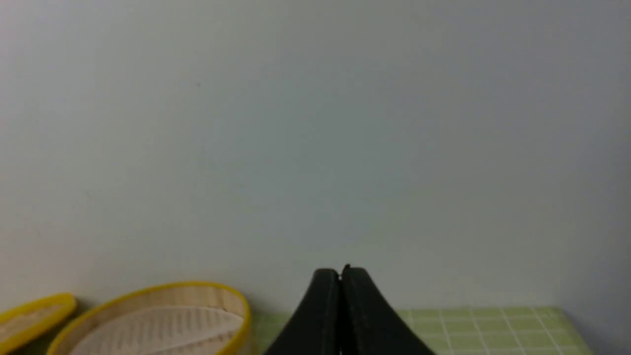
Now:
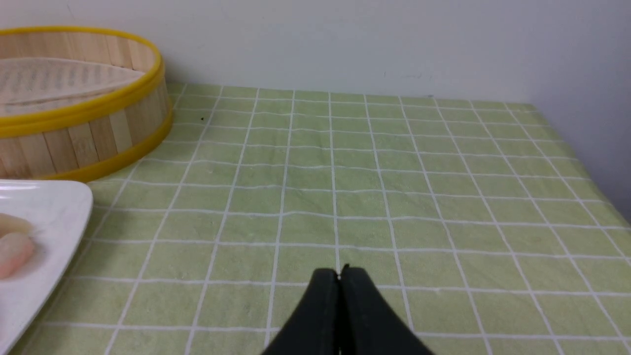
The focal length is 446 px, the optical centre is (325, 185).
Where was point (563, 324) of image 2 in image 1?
out of view
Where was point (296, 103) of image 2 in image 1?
hidden
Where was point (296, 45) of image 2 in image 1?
hidden
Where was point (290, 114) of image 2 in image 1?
hidden
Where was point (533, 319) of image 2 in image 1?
out of view
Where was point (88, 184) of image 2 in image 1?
out of view
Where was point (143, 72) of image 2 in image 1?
[232, 314]
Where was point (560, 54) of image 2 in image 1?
[570, 265]
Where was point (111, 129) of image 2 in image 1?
out of view
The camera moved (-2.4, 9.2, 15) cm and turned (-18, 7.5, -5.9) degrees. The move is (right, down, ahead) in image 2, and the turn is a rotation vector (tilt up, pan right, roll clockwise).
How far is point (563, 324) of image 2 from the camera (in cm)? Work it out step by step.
Same point in image 1: out of view, so can't triangulate
Estimated depth ≈ 28.1 cm
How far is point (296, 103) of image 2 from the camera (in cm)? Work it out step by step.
Same point in image 1: hidden, so can't triangulate
Estimated depth ≈ 55.6 cm
